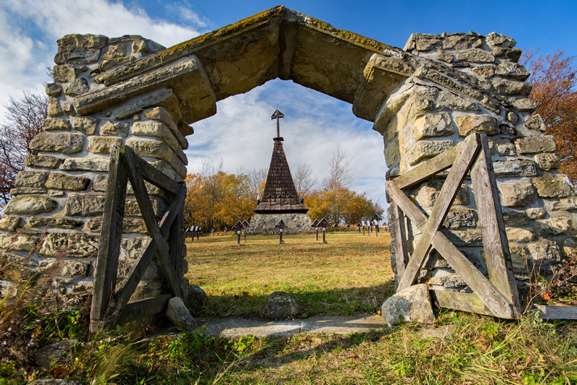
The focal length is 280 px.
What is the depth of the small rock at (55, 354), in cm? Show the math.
Opposite edges: (39, 365), (75, 339)
Physical span ≈ 30.7 cm
Apparent span = √((75 - 39)² + (365 - 339)²) = 44 px
Distance = focal length · physical span / apparent span = 280 · 30.7 / 44 = 195.4 cm
